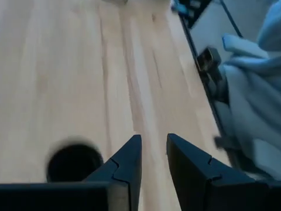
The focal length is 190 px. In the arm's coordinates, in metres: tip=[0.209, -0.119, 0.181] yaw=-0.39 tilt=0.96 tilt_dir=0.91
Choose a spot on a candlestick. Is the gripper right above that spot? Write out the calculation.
Candlestick: pixel (71, 162)
Spot straight below the gripper: (93, 190)
Gap right in the picture ≈ -0.036 m
Gap up in the picture ≈ 0.035 m
Picture right, in the arm's axes = (cos(yaw), sin(yaw)) = (cos(-0.39), sin(-0.39)) = (0.925, -0.380)
Picture up, in the arm's axes = (-sin(yaw), cos(yaw)) = (0.380, 0.925)
Move = gap right * picture right + gap up * picture up = -0.036 * (0.925, -0.380) + 0.035 * (0.380, 0.925) = (-0.020, 0.046) m
Goal = tip + move = (0.209, -0.119) + (-0.020, 0.046) = (0.189, -0.073) m
Length of the move = sqrt((-0.020)^2 + 0.046^2) = 0.050 m
Lined up (within 0.02 m)? 0.050 >= 0.02, so no
